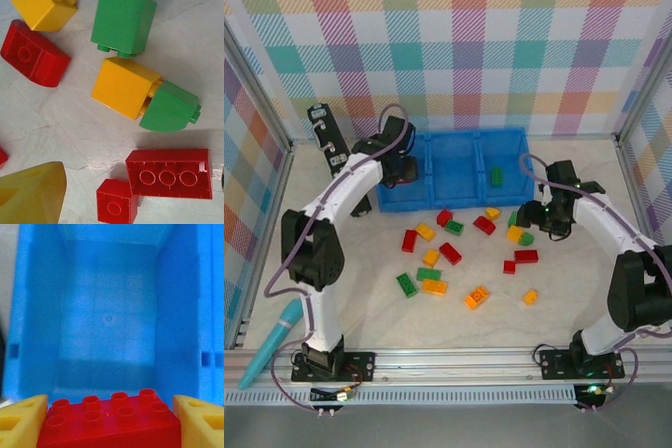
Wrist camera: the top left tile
* **closest to claw, the smaller red brick at (115, 202) or the yellow brick at (126, 88):** The yellow brick
* **the upturned red brick at (168, 174) from fingertips, gripper axes:** Right 2.1 cm, down 6.6 cm, forward 6.0 cm
* **TCP advance needed to reach the rounded green brick at (168, 107):** 6.3 cm
* **the rounded green brick at (168, 107) lateral position vs fingertips:** Right 1.8 cm
